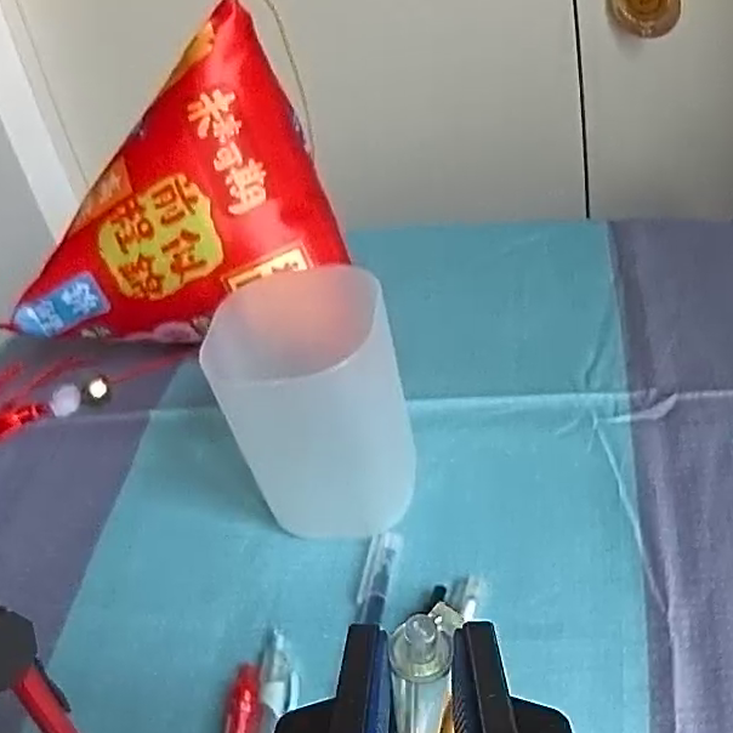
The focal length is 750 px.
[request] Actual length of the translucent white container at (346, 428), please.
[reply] approximately 11.1 cm
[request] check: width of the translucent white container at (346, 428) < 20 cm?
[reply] yes
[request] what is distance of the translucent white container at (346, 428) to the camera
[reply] approximately 27.3 cm
